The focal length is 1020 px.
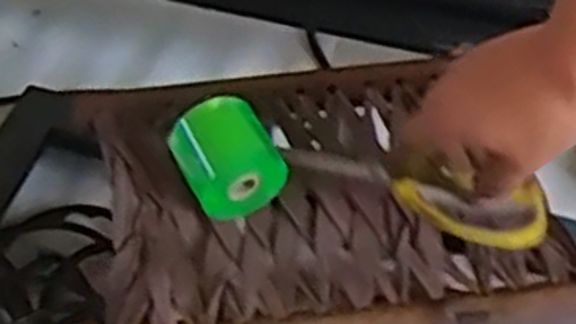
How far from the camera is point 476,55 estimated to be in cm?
55.2

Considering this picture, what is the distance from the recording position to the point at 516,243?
60.3 centimetres

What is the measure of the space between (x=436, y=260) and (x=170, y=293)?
164mm

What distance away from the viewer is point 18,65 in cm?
113.8

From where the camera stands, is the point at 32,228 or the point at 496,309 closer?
the point at 496,309

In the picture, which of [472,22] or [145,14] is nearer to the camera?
[472,22]

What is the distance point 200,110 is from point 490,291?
21.0cm

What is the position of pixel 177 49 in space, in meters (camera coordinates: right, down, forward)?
(-0.129, -0.131, 1.182)

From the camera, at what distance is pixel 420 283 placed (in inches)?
24.69

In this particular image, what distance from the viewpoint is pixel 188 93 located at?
2.372 feet

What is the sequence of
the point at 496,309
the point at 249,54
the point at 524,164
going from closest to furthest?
the point at 524,164 → the point at 496,309 → the point at 249,54

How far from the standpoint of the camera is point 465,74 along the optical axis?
1.793 ft

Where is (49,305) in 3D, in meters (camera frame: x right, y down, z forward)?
(-0.207, 0.125, 0.878)

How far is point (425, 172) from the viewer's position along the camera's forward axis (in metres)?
0.627

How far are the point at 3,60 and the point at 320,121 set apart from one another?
570mm

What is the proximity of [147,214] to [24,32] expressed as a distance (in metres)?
0.597

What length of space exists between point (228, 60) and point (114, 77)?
5.28 inches

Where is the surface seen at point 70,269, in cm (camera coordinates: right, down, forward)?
(-19.9, 9.8, 92.1)

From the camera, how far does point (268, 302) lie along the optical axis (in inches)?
23.84

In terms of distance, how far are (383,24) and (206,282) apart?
1.522 feet

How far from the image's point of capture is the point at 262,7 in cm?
102.7

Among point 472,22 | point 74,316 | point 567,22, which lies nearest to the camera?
point 567,22

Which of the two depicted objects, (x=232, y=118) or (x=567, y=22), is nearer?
(x=567, y=22)
